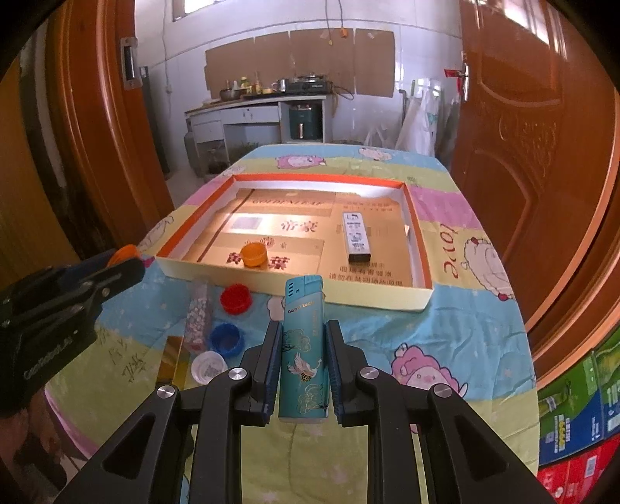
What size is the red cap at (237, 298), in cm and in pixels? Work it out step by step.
Actual size ≈ 3.2 cm
Edges: (221, 305), (251, 293)
Size in the image = √((251 − 221)² + (305 − 293)²) = 32 px
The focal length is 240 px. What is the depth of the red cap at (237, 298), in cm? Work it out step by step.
Depth = focal length × actual size / size in the image = 240 × 3.2 / 32 = 24.0 cm
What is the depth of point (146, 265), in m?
0.278
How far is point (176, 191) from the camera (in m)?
2.052
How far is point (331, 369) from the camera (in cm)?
9.0
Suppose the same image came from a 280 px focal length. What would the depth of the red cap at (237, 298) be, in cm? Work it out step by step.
Depth = focal length × actual size / size in the image = 280 × 3.2 / 32 = 28.0 cm
